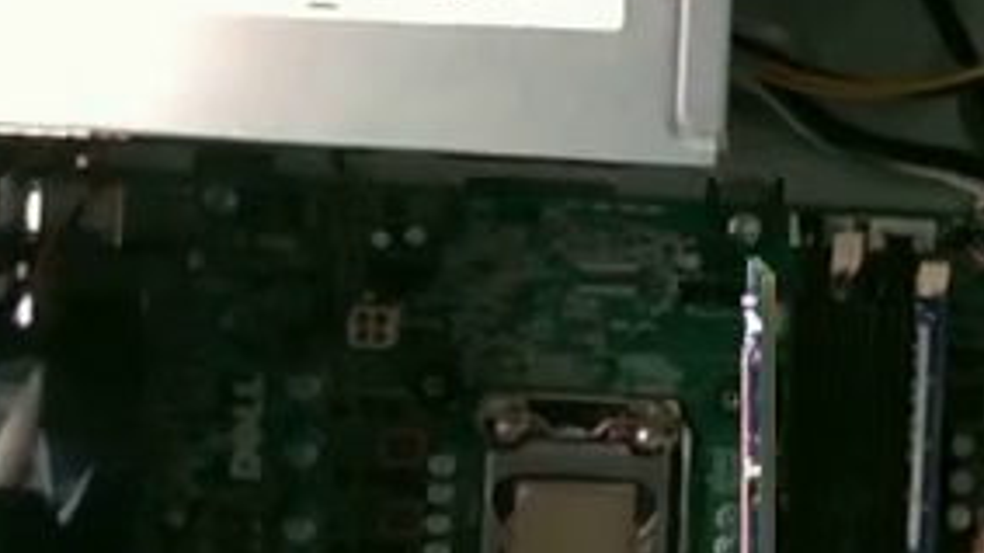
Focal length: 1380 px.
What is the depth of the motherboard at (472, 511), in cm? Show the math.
Physical span ≈ 20.2 cm
Endpoints: (159, 499), (968, 530)
Apparent span = √((968 - 159)² + (530 - 499)²) = 810 px
Distance from the camera = focal length · physical span / apparent span = 1380 · 20.2 / 810 = 34.4 cm
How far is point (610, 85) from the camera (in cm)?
20.5
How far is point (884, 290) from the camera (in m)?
0.34
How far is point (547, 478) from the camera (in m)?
0.34
